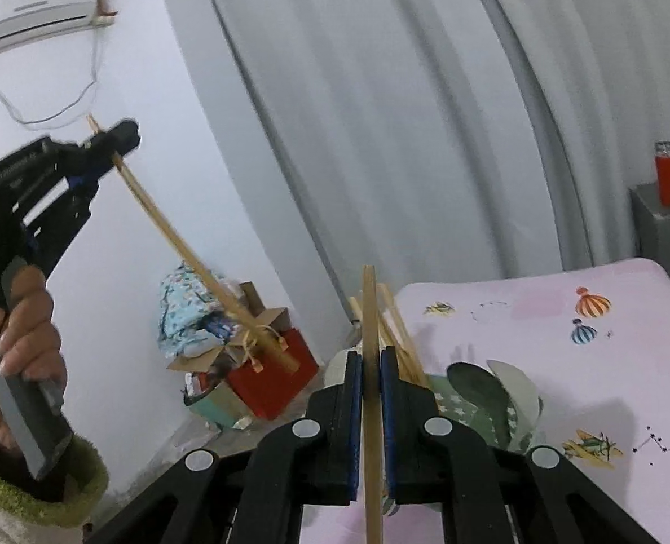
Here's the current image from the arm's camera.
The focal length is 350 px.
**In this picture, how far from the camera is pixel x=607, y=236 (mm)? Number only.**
945

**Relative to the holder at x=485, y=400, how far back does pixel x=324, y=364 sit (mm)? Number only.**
1345

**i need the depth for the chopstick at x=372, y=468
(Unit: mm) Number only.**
111

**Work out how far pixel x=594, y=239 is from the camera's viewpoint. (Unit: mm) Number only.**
955

